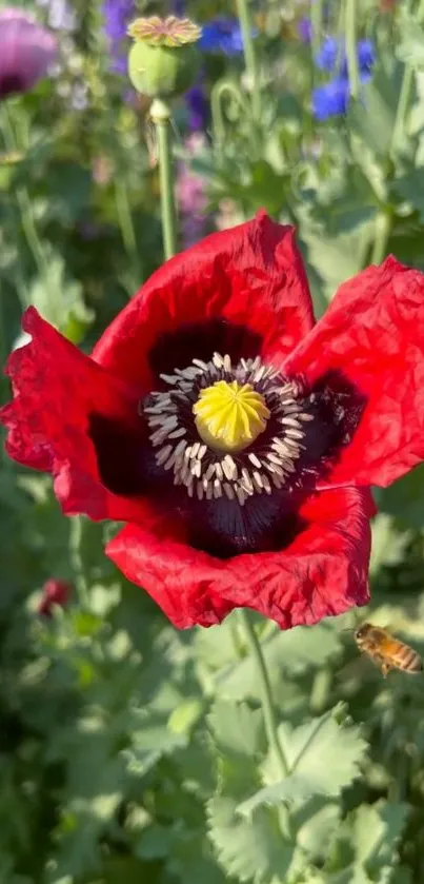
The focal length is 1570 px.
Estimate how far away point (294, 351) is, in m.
0.373
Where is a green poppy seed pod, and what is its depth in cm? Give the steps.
Pixel: (163, 56)
Edge pixels: (159, 97), (168, 16)
Size in pixels = sqrt((168 - 159)**2 + (97 - 16)**2) = 81 px
Physical size ~ 1.9 cm
Depth = focal length * physical size / size in pixels = 1570 * 1.9 / 81 = 36.8 cm
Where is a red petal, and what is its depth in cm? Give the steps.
Pixel: (260, 574)
Edge pixels: (129, 578), (367, 555)
Size in pixels = sqrt((367 - 129)**2 + (578 - 555)**2) = 239 px
Physical size ~ 4.8 cm
Depth = focal length * physical size / size in pixels = 1570 * 4.8 / 239 = 31.5 cm
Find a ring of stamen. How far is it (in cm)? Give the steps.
Pixel: (213, 460)
Edge pixels: (147, 423), (303, 437)
Size in pixels = sqrt((303 - 147)**2 + (437 - 423)**2) = 157 px
Physical size ~ 3.6 cm
Depth = focal length * physical size / size in pixels = 1570 * 3.6 / 157 = 36.0 cm
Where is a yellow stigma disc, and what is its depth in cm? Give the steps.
Pixel: (229, 415)
Edge pixels: (196, 417), (268, 413)
Size in pixels = sqrt((268 - 196)**2 + (417 - 413)**2) = 72 px
Physical size ~ 1.6 cm
Depth = focal length * physical size / size in pixels = 1570 * 1.6 / 72 = 34.9 cm
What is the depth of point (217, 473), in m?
0.362
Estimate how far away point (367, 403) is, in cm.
36.4
